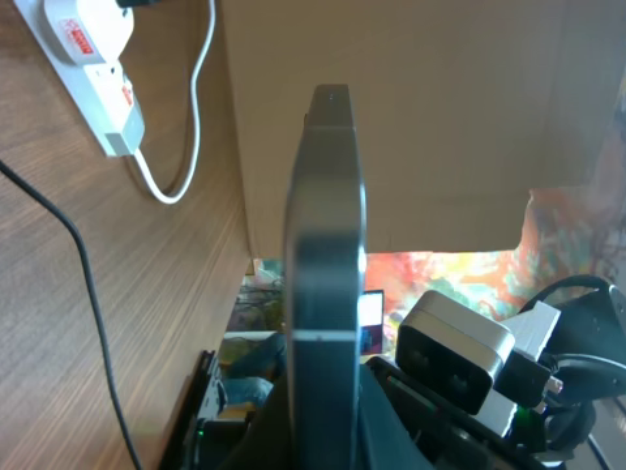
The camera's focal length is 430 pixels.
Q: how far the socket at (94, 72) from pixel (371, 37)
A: 58.6 cm.
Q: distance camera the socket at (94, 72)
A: 34.1 cm.
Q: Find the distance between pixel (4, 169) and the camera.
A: 28.0 cm.
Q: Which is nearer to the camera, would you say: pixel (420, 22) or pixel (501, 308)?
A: Pixel (420, 22).
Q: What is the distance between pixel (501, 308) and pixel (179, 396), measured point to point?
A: 269.7 cm.
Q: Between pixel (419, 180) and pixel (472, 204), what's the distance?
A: 14.1 cm.
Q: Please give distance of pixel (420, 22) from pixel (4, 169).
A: 72.9 cm.
